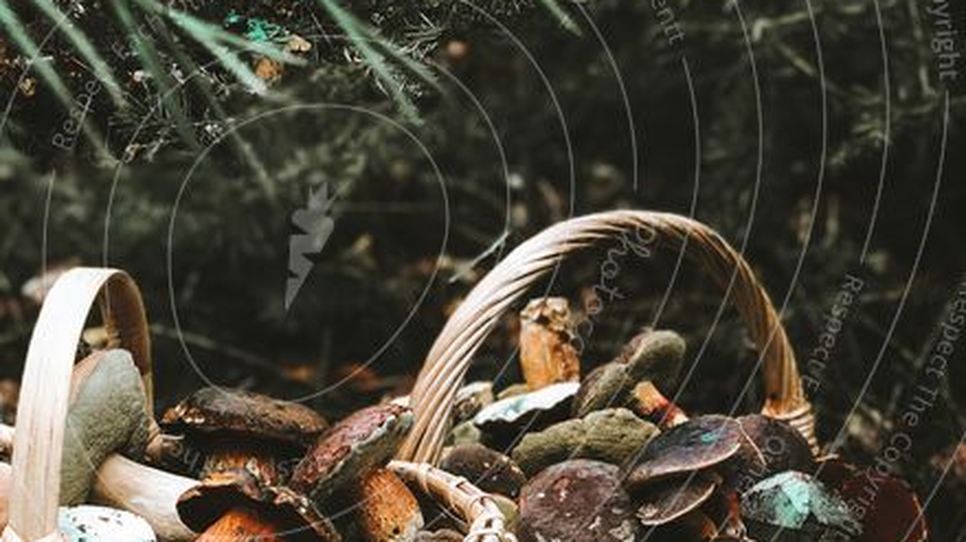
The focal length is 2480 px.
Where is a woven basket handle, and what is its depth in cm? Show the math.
Pixel: (545, 262)
Edges: (435, 341), (765, 292)
Span in pixels = sqrt((765 - 435)^2 + (341 - 292)^2) = 334 px
Actual span: about 18.7 cm
Depth = focal length * actual span / span in pixels = 2480 * 18.7 / 334 = 138.9 cm
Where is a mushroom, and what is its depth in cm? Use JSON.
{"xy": [117, 446], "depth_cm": 129.1}
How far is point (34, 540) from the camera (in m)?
1.155
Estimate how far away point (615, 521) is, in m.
1.288
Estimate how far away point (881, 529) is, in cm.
136.8
